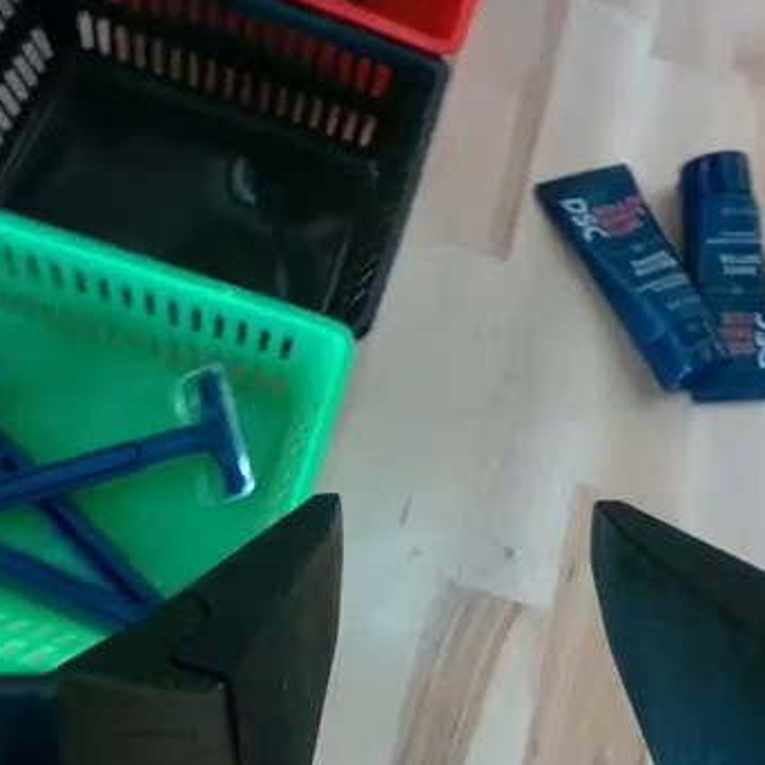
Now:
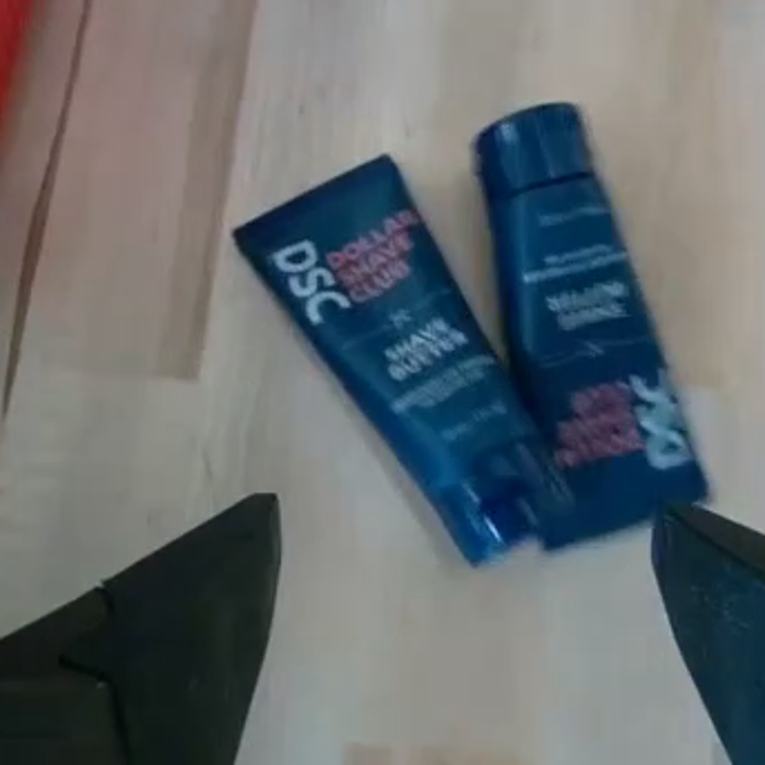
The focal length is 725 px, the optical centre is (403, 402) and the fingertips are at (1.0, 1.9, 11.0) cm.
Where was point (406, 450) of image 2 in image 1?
[638, 314]
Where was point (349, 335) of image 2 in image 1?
[610, 249]
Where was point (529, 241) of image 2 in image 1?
[711, 222]
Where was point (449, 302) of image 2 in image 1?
[664, 244]
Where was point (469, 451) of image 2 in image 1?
[678, 317]
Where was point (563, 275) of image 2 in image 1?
[729, 243]
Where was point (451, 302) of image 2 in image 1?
[665, 245]
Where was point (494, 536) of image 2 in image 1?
[686, 365]
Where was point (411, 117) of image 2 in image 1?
[633, 149]
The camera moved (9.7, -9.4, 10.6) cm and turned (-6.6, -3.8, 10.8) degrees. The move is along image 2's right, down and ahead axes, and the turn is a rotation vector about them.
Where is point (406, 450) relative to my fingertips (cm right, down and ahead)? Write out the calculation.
Same point in image 1: (638, 314)
Lens distortion: small
Without the rotation = (638, 314) rotated by (6.6, 3.8, -10.8) degrees = (669, 175)
Parallax in y = 175 − 450 = -275 px
Pixels from centre = 175 − 402 = -227 px
Depth = (focal length × move down − pixels from centre × move ahead) / parallax = (725 × (-9.4) − (-227) × 10.6) / (-275) = (-6815 − (-2406.2)) / (-275) = -4408.8 / (-275) = 16.0 cm
Right of the camera = (x − centre x) × depth / focal length = (406 − 403) × 16.0 / 725 = 0.1 cm
Down from the camera = (y − centre y) × depth / focal length = (450 − 402) × 16.0 / 725 = 1.1 cm
Offset = (right, down, depth) − fingertips = (0.1, 1.1, 16.0) − (1.0, 1.9, 11.0) = (-0.9, -0.8, 5.0) cm
Would closing now pinch that exact spot? no
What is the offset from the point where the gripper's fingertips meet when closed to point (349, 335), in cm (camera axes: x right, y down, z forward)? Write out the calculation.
Same point in image 1: (610, 249)
Lens distortion: small
Without the rotation = (610, 249) rotated by (6.6, 3.8, -10.8) degrees = (629, 112)
Parallax in x = 629 − 349 = 280 px
Pixels from centre = 629 − 403 = 226 px
Depth = (focal length × move right − pixels from centre × move ahead) / parallax = (725 × 9.7 − 226 × 10.6) / 280 = (7032.5 − 2395.6) / 280 = 4636.9 / 280 = 16.6 cm
Right of the camera = (x − centre x) × depth / focal length = (349 − 403) × 16.6 / 725 = -1.2 cm
Down from the camera = (y − centre y) × depth / focal length = (335 − 402) × 16.6 / 725 = -1.5 cm
Offset = (right, down, depth) − fingertips = (-1.2, -1.5, 16.6) − (1.0, 1.9, 11.0) = (-2.2, -3.4, 5.6) cm
Would closing now pinch that exact spot? no
